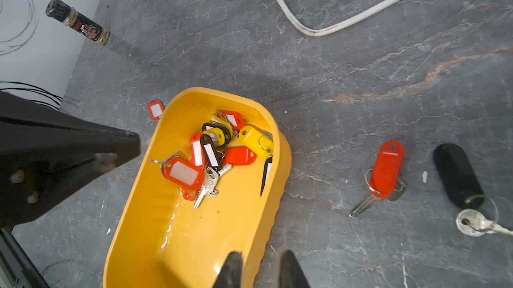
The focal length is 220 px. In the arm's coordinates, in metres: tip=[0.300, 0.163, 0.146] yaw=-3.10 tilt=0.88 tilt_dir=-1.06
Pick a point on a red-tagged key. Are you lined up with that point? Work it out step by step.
Red-tagged key: pixel (383, 180)
Going straight down, the gripper lands at: (331, 226)
Offset right in the picture ≈ 0.049 m
Offset up in the picture ≈ 0.038 m
Picture right, in the arm's axes = (cos(yaw), sin(yaw)) = (cos(-3.10), sin(-3.10)) = (-0.999, -0.042)
Picture up, in the arm's axes = (-sin(yaw), cos(yaw)) = (0.042, -0.999)
Move = offset right × picture right + offset up × picture up = 0.049 × (-0.999, -0.042) + 0.038 × (0.042, -0.999) = (-0.047, -0.040) m
Goal = tip + move = (0.300, 0.163) + (-0.047, -0.040) = (0.253, 0.123) m
Length of the move = √((-0.047)² + (-0.040)²) = 0.062 m
Lined up (within 0.02 m)? 0.062 ≥ 0.02, so no
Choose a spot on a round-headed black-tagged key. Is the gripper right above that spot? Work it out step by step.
Round-headed black-tagged key: pixel (461, 184)
Going straight down, the gripper lands at: (331, 226)
Offset right in the picture ≈ 0.101 m
Offset up in the picture ≈ 0.034 m
Picture right, in the arm's axes = (cos(yaw), sin(yaw)) = (cos(-3.10), sin(-3.10)) = (-0.999, -0.042)
Picture up, in the arm's axes = (-sin(yaw), cos(yaw)) = (0.042, -0.999)
Move = offset right × picture right + offset up × picture up = 0.101 × (-0.999, -0.042) + 0.034 × (0.042, -0.999) = (-0.099, -0.038) m
Goal = tip + move = (0.300, 0.163) + (-0.099, -0.038) = (0.201, 0.125) m
Length of the move = √((-0.099)² + (-0.038)²) = 0.106 m
Lined up (within 0.02 m)? 0.106 ≥ 0.02, so no
